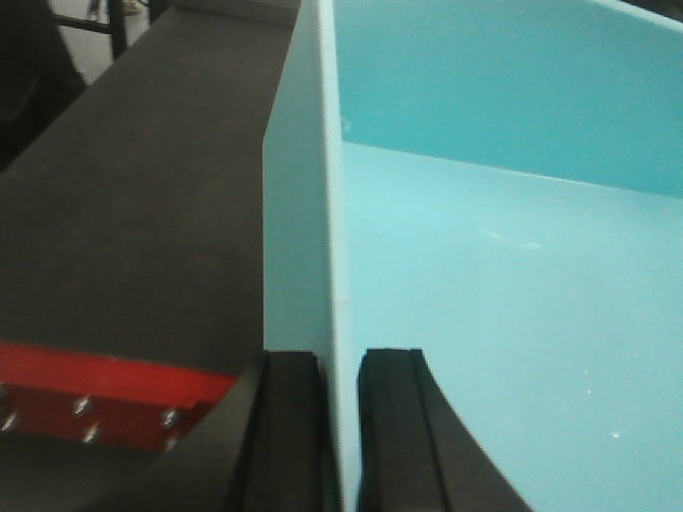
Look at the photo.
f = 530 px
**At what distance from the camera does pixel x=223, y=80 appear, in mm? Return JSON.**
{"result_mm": 879}

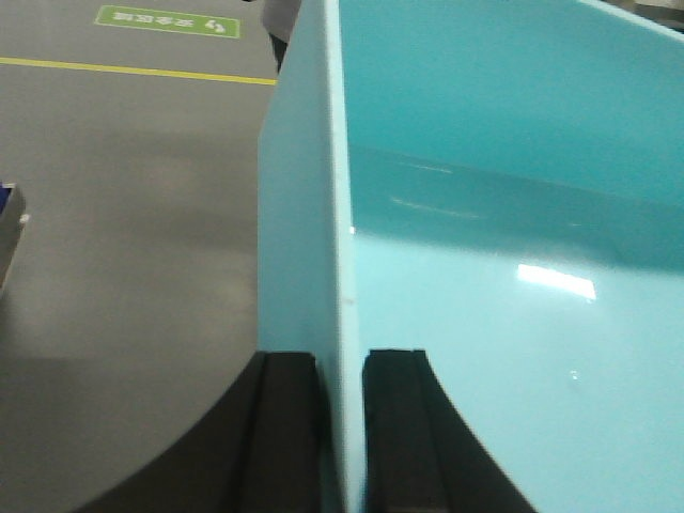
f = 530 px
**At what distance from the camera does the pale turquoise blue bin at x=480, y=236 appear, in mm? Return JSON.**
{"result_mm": 261}

